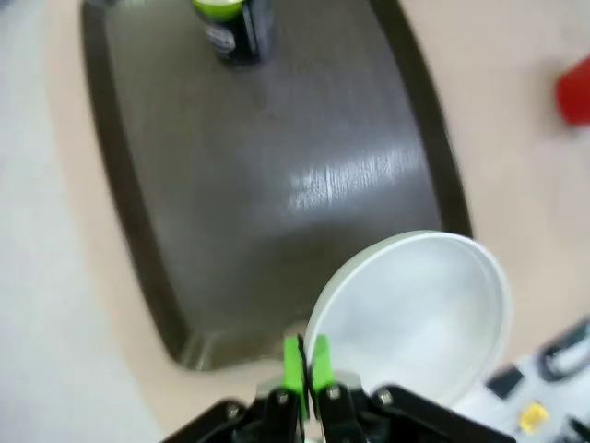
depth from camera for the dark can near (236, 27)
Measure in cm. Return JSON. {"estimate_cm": 19.3}
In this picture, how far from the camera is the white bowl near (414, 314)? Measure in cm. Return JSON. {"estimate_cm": 16.3}
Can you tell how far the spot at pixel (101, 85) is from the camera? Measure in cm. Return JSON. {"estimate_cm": 23.6}
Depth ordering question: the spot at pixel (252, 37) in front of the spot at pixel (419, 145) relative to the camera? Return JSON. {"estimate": true}
